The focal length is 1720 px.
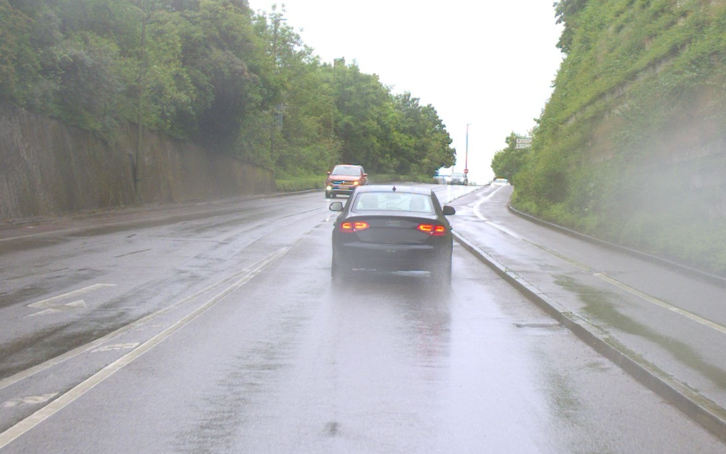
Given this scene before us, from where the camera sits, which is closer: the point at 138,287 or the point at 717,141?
the point at 138,287

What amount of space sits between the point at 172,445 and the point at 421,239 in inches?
550

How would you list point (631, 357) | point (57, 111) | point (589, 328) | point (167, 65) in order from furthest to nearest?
point (167, 65)
point (57, 111)
point (589, 328)
point (631, 357)

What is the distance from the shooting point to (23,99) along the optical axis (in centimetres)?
3994

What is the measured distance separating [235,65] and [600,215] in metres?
22.7

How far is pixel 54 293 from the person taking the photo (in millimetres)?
20824

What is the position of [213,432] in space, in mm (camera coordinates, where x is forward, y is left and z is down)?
(10286, 892, 1218)

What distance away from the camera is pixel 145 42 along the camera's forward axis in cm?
5248

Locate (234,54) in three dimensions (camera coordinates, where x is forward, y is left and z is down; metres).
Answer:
(56.99, 4.25, -5.67)

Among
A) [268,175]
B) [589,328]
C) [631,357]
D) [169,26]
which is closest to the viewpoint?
[631,357]

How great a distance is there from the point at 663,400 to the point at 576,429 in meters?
1.75

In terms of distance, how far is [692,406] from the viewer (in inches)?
461

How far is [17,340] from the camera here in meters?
15.5

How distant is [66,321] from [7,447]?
787 centimetres

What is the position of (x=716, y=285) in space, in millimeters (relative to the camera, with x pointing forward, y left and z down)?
(23435, -4841, 790)

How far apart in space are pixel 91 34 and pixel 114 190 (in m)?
4.95

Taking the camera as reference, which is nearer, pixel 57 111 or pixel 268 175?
pixel 57 111

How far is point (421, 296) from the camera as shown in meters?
23.5

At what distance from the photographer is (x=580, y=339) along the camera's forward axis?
16.8 metres

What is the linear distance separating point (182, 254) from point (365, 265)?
6405 millimetres

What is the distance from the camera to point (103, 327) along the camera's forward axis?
671 inches

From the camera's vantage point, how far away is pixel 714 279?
24477 millimetres

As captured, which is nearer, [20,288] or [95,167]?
[20,288]
